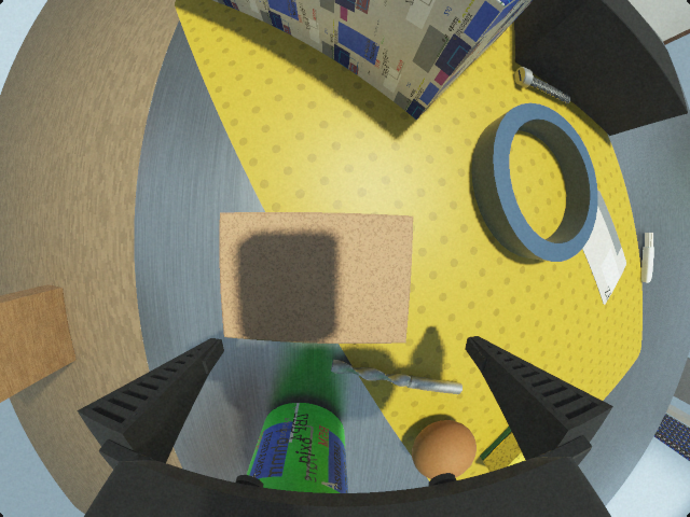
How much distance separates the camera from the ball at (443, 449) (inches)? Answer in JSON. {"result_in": 4.7}
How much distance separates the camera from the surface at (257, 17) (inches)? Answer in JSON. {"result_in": 4.8}
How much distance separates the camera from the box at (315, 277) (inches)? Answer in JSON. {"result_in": 3.6}
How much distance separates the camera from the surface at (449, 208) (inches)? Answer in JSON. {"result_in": 5.5}
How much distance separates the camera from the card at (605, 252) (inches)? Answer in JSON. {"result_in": 5.8}
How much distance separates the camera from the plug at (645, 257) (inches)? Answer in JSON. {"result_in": 5.8}
